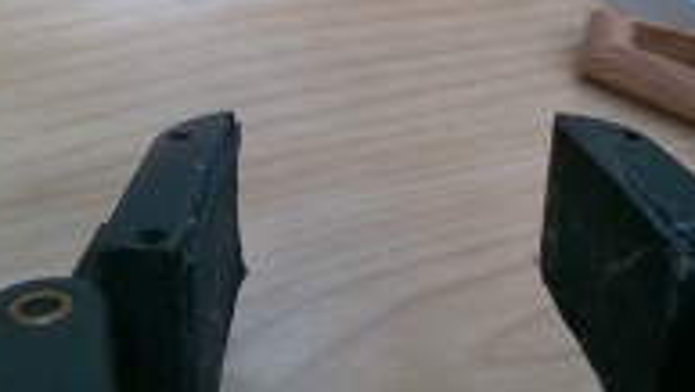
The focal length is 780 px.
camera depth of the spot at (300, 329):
12.1 centimeters
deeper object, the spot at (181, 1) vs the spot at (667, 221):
The spot at (181, 1)
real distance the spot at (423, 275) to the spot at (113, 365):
7.4 centimeters
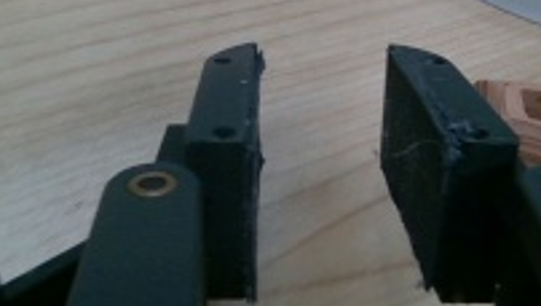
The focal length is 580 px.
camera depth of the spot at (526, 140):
12.3 centimeters
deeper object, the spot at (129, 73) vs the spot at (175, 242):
The spot at (129, 73)
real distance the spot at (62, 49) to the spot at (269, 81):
4.3 centimeters
